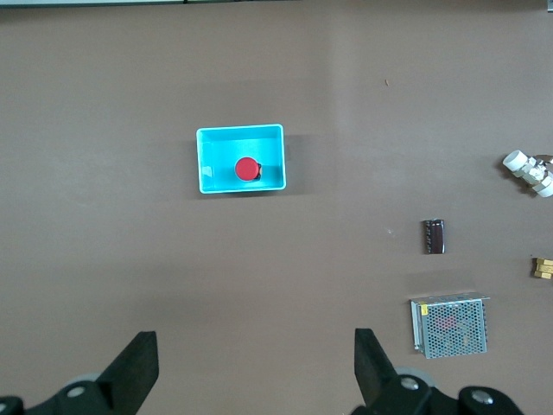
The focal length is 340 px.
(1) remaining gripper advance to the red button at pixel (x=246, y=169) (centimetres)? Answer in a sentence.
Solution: Along where the gripper points, the separation between its tips and the red button at pixel (x=246, y=169) is 39.3 centimetres.
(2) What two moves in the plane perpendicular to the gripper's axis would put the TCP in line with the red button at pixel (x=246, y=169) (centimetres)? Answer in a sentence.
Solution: In the tool frame, pointing the fingers straight at the red button at pixel (x=246, y=169) calls for a shift of 4.3 centimetres to the left and 9.7 centimetres up.
